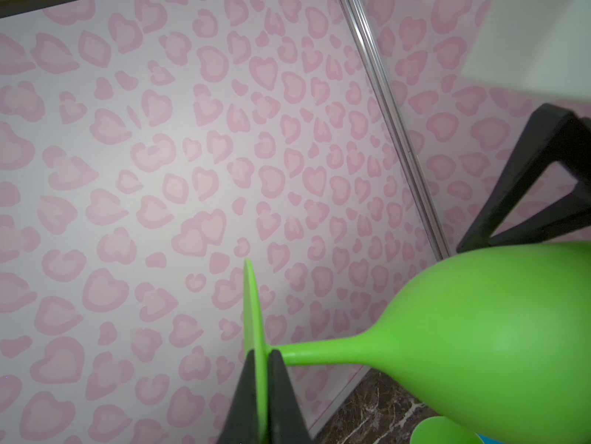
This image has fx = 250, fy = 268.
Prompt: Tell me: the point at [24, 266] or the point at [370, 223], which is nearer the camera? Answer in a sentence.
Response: Pretty sure it's the point at [24, 266].

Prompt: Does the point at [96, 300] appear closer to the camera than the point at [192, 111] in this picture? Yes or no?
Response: yes

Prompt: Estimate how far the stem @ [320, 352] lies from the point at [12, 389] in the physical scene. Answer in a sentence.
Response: It's about 53.9 cm.

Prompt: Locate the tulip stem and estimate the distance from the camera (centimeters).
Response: I'd need a view that shows the tulip stem, and this one doesn't.

